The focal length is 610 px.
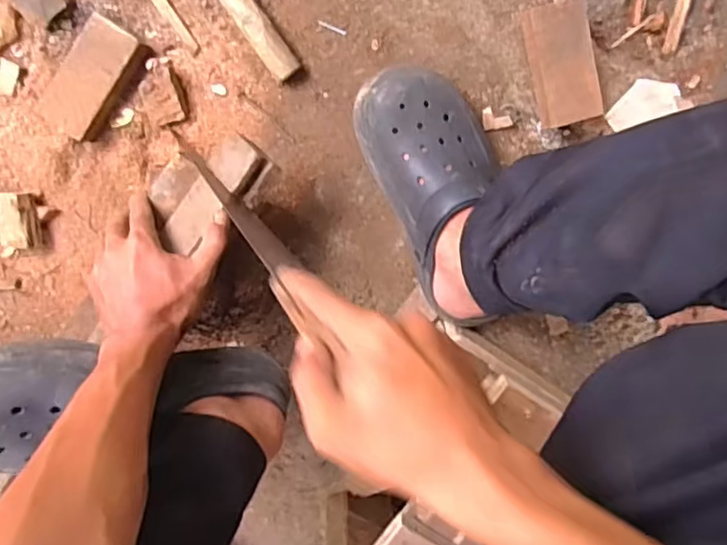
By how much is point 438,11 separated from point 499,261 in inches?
10.75

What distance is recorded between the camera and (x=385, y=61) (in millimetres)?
624

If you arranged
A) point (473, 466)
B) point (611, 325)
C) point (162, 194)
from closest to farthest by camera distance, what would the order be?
1. point (473, 466)
2. point (162, 194)
3. point (611, 325)

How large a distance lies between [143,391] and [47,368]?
108 mm

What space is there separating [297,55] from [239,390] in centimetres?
34.0

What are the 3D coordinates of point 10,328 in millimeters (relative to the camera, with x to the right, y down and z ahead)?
(-386, 59, 681)

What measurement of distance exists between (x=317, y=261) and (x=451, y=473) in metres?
0.41

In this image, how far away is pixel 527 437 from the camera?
430 millimetres

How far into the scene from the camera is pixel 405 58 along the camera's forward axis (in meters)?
0.62

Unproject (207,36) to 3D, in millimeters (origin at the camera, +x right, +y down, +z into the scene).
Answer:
(-161, -245, 621)

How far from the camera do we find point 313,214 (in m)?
0.65

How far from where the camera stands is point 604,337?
701 millimetres

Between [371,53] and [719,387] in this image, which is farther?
[371,53]

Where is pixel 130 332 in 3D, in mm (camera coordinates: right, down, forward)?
(-185, 46, 493)

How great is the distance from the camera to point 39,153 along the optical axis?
65.1cm

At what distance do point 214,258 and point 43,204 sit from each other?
0.880 feet

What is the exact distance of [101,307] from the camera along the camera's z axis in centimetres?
52.6

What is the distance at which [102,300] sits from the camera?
0.52m

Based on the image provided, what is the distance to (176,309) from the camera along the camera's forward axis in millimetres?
516

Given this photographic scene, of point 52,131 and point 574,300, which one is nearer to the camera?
point 574,300

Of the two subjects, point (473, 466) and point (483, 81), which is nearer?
point (473, 466)

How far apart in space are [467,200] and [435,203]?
1.20 inches

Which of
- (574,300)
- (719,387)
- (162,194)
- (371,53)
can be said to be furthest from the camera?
(371,53)
